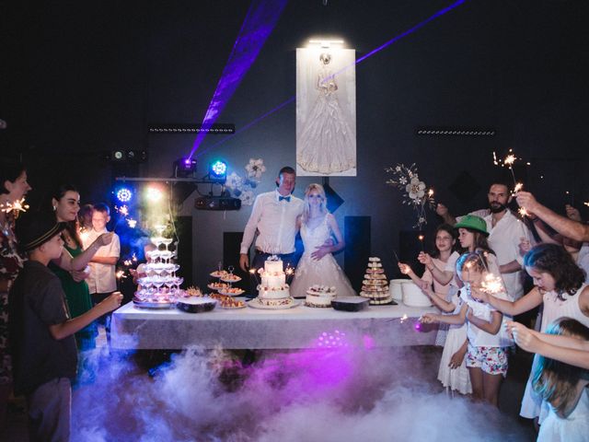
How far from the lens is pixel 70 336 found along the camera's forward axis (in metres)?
2.63

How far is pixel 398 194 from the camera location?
7.25 m

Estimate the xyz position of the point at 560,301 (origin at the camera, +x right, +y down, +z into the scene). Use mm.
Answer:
(1617, 490, 2941)

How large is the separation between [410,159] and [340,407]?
4.30m

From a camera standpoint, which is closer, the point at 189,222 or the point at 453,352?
the point at 453,352

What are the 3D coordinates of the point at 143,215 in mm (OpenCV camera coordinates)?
(-2161, -72, 6895)

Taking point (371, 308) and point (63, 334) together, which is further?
point (371, 308)

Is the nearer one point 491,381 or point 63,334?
point 63,334

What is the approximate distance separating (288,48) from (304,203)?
2635 mm

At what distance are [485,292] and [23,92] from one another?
6.72 metres

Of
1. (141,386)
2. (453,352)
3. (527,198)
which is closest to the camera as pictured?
(527,198)

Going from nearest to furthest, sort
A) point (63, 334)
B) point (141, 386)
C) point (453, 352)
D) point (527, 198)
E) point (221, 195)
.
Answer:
1. point (63, 334)
2. point (527, 198)
3. point (453, 352)
4. point (141, 386)
5. point (221, 195)

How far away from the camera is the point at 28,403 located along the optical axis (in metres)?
2.51

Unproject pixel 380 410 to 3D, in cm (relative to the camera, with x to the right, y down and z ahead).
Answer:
(70, 154, 393)

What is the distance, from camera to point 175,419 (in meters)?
3.75

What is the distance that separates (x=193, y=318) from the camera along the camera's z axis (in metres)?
3.91

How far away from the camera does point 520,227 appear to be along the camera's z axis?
17.4 feet

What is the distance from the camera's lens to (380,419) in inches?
148

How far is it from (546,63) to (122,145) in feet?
21.3

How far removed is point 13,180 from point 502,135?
6.58m

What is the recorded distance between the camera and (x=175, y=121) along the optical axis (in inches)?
277

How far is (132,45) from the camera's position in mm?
7039

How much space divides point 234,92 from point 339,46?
169 cm
